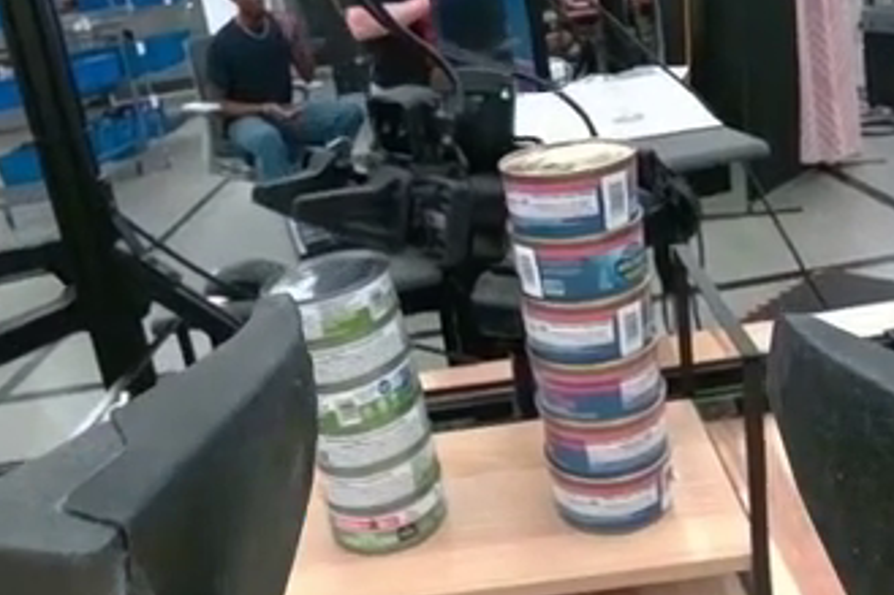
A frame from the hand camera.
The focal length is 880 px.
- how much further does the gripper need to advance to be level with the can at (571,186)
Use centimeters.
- approx. 38.5 cm
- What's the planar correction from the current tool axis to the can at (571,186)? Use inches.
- 1.8 in right; 4.5 in down
